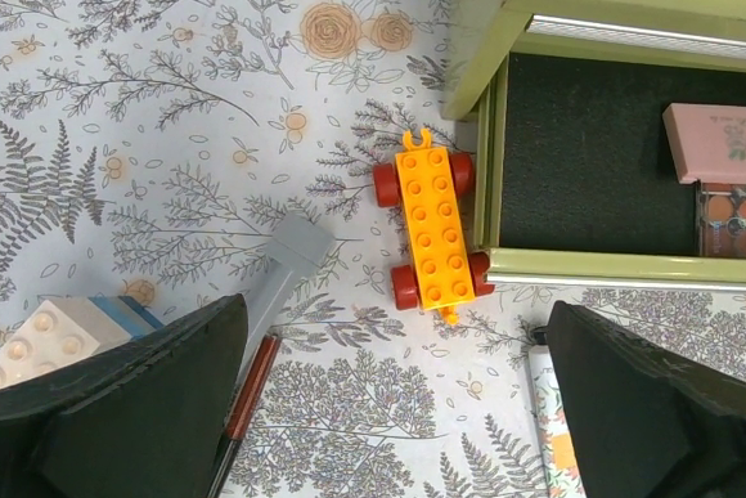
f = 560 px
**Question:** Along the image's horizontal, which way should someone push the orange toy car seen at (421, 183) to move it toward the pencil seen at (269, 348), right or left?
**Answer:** left

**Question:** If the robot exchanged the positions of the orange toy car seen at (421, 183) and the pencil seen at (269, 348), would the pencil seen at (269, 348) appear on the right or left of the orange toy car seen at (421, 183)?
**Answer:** right

